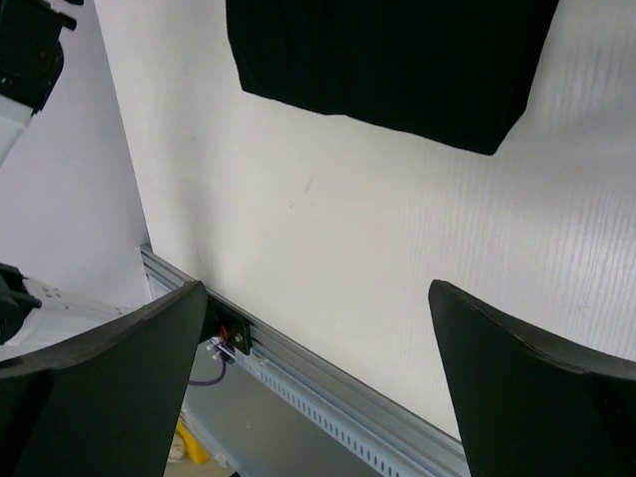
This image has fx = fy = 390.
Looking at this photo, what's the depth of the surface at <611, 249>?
24.5 centimeters.
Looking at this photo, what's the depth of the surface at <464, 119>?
26.3 centimeters.
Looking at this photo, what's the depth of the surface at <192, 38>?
49.7 centimeters.
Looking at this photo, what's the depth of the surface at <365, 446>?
50.0 centimeters.
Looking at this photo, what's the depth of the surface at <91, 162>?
77.1 centimeters.
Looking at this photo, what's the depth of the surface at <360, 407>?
48.5 centimeters.
